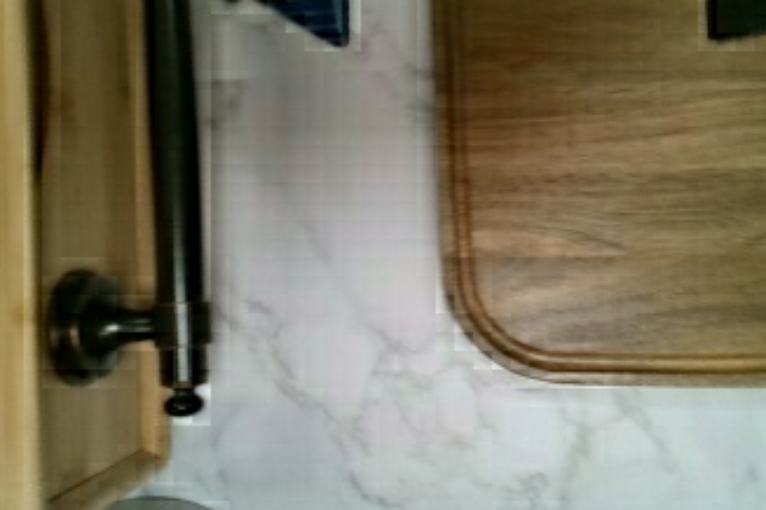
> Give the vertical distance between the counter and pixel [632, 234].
1.5 cm.
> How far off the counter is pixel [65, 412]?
10.0 cm.
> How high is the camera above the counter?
39.1 cm.
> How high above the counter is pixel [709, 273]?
1.5 cm.
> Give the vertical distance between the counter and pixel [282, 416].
0.0 cm.
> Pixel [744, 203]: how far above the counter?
1.6 cm.
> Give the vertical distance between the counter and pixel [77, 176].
8.3 cm.
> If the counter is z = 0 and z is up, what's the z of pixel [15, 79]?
13.0 cm.
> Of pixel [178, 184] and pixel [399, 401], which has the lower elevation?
Pixel [399, 401].
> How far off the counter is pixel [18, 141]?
13.0 cm.
